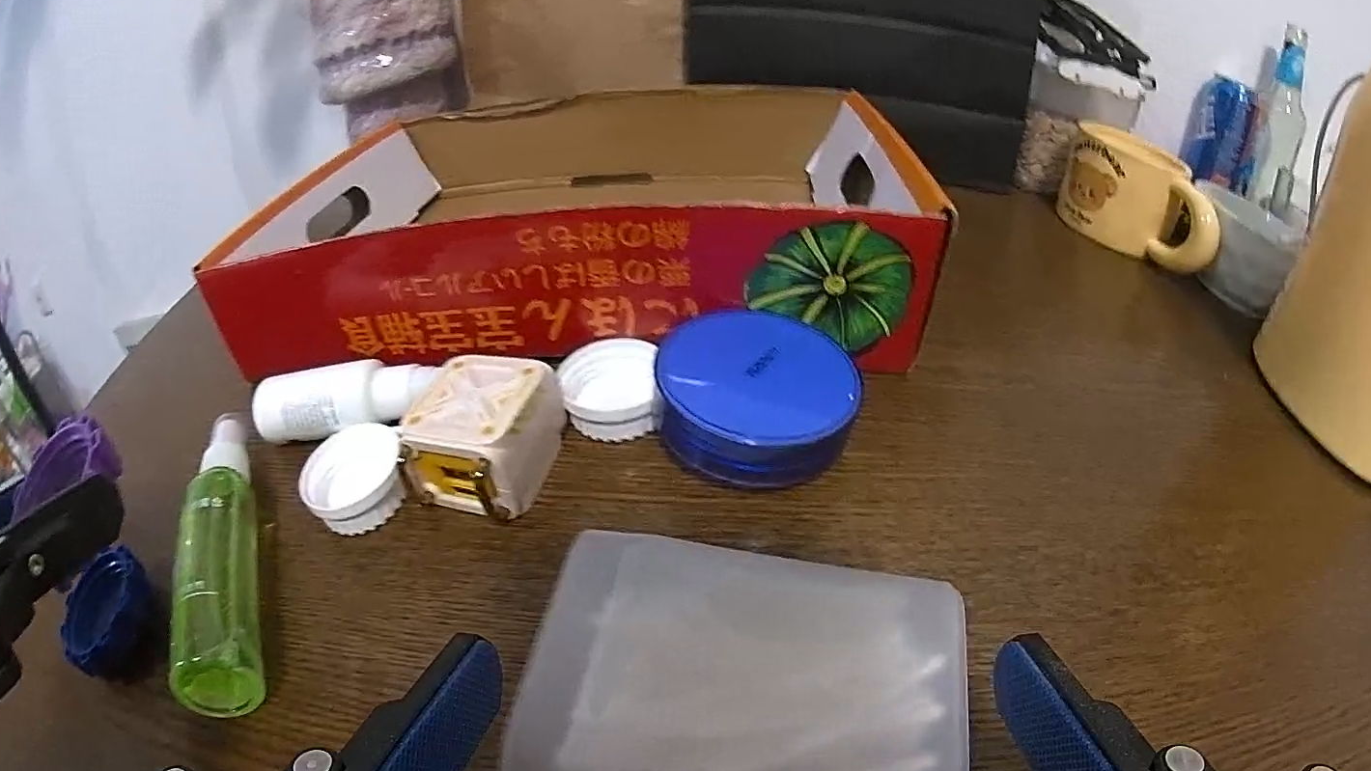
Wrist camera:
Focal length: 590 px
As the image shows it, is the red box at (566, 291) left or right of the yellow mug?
left
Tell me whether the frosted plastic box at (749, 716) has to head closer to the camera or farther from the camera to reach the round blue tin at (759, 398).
farther
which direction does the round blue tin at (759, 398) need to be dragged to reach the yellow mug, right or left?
right
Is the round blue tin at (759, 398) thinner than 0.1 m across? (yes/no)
Yes.
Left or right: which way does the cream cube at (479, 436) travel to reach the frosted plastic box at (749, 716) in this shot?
right
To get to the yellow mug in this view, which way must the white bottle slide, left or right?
right
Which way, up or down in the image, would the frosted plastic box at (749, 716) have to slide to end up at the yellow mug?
up
